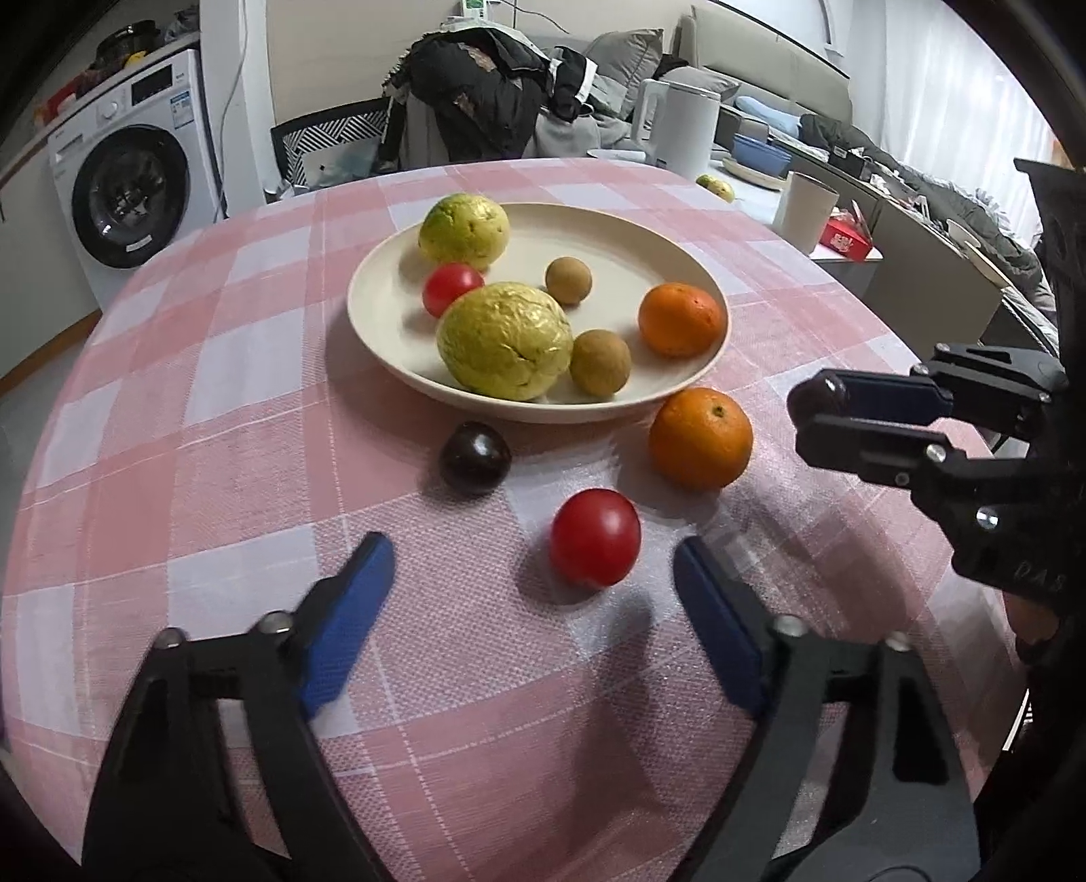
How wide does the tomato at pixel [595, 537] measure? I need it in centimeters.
2.7 centimeters
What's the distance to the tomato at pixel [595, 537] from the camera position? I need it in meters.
0.113 meters
